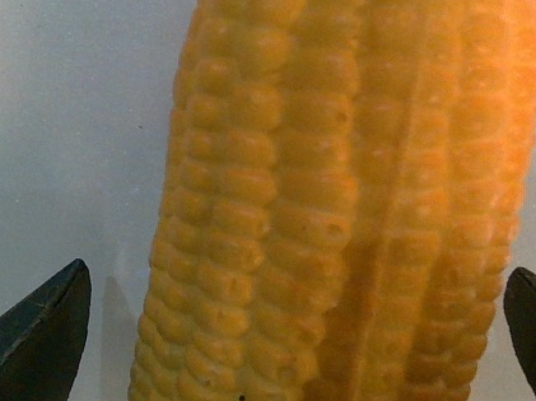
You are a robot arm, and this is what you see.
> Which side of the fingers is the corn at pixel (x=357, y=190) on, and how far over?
Right by 0.4 cm.
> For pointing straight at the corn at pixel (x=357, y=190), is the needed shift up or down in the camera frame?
Up.
